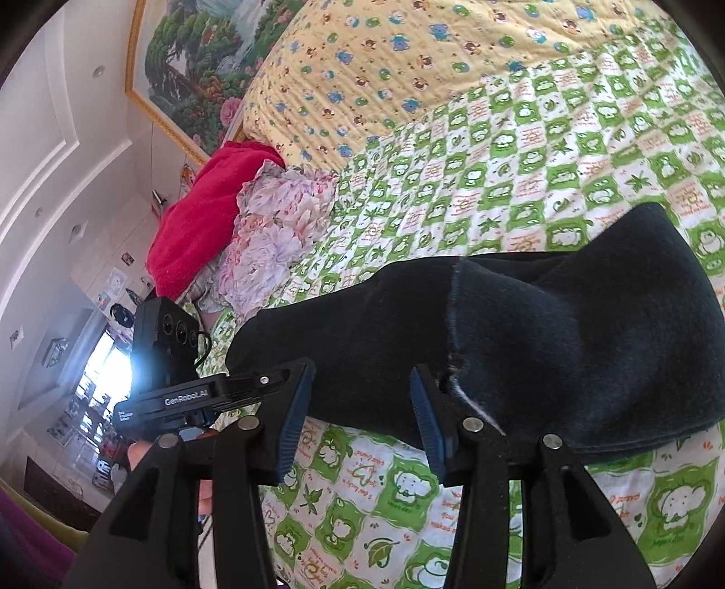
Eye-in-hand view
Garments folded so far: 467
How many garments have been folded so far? 467 garments
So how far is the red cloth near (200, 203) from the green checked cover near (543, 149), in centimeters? 76.3 cm
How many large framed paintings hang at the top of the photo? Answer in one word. One
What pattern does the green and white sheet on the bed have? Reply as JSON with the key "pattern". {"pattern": "checked squares with cartoon animals"}
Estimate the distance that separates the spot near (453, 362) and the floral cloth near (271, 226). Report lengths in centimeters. Around 59.5 cm.
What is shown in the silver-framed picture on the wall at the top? The frame is gold; it shows a landscape with trees.
